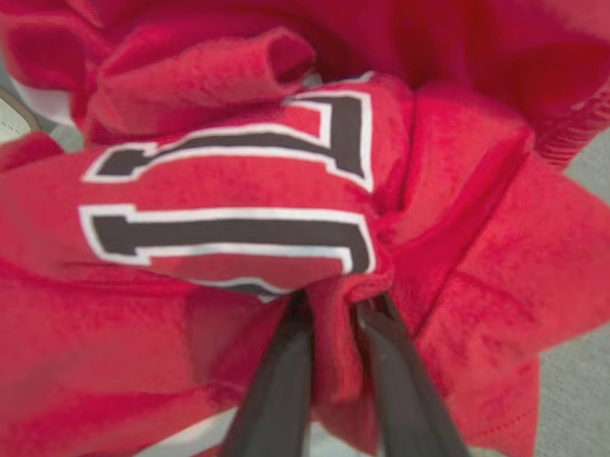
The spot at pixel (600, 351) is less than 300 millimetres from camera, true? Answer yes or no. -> yes
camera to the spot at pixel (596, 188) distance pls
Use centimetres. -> 16.5 centimetres
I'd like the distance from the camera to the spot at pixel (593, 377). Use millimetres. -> 130 millimetres
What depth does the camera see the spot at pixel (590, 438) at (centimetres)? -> 12.2 centimetres
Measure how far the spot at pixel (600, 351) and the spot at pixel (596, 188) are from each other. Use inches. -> 3.5 inches
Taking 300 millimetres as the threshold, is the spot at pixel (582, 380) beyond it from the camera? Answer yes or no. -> no
